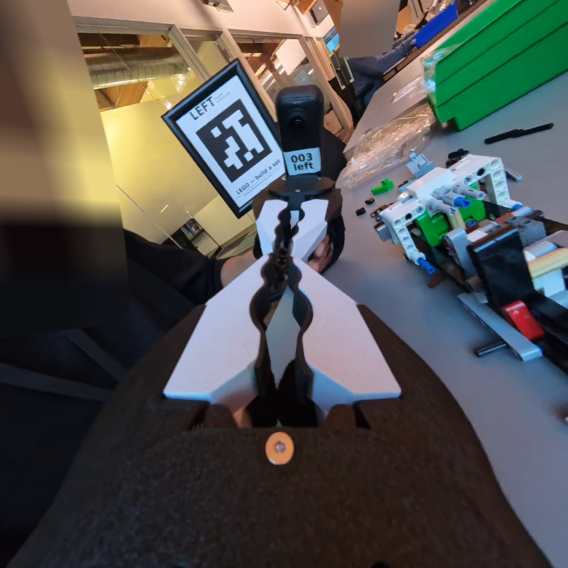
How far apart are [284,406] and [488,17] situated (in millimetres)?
674

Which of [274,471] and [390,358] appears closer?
[274,471]

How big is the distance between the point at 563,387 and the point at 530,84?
41.5 centimetres

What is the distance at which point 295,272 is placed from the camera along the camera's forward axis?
0.391 ft

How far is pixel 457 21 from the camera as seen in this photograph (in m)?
1.754

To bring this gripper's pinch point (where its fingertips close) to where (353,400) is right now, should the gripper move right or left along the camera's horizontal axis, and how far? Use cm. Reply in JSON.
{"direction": "right", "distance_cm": 1.9}

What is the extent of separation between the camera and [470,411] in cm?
11.9

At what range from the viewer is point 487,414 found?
11.5cm

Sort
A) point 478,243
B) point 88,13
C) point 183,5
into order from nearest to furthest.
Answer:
point 478,243 < point 88,13 < point 183,5

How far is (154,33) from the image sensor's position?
2.372m

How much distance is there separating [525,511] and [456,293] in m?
0.119

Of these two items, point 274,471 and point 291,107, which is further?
point 291,107

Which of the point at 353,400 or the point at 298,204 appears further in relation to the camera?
the point at 298,204

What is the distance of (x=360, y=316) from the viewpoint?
89mm

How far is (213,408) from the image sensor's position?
0.197 feet

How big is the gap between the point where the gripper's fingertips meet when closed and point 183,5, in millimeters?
4150

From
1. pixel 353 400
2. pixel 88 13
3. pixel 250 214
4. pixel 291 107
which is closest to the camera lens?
pixel 353 400

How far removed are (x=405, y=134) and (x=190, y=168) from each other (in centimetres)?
227.4

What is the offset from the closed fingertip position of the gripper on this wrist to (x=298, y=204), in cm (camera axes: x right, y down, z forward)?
(1.7, -6.9, 9.9)

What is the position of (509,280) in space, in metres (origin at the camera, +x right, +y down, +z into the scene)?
(0.098, -0.002, 0.104)

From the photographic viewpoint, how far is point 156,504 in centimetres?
4.2

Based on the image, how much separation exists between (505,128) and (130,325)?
53.0 cm

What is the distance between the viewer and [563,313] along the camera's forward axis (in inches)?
4.22

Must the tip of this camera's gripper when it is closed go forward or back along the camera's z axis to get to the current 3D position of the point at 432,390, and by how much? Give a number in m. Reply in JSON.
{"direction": "back", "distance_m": 0.088}

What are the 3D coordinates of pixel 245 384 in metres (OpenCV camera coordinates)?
(-0.011, 0.029, 0.069)

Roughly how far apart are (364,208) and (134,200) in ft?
6.820

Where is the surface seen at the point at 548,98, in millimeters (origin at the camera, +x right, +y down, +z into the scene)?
(309, -218, 279)
